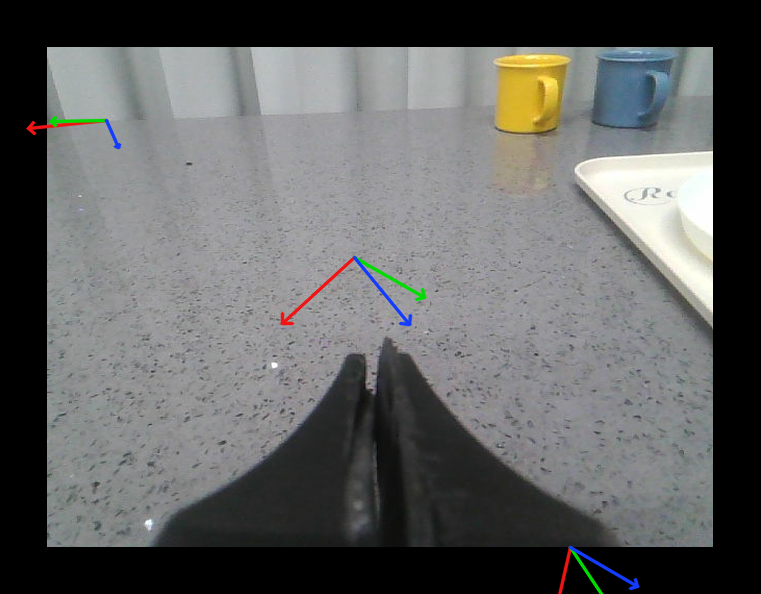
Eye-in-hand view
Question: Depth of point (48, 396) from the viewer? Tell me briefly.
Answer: Roughly 0.216 metres from the viewpoint.

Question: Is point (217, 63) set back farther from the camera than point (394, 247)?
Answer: Yes

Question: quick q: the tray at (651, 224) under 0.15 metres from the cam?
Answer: No

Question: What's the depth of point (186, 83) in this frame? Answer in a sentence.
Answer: It's roughly 0.667 metres from the lens.

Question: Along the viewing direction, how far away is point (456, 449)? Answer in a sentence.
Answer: Its depth is about 0.077 metres.

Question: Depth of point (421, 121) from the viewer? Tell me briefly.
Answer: 0.624 metres from the camera.

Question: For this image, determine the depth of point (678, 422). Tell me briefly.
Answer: 0.185 metres or so.

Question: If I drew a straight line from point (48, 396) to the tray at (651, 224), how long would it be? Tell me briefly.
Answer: roughly 0.341 metres

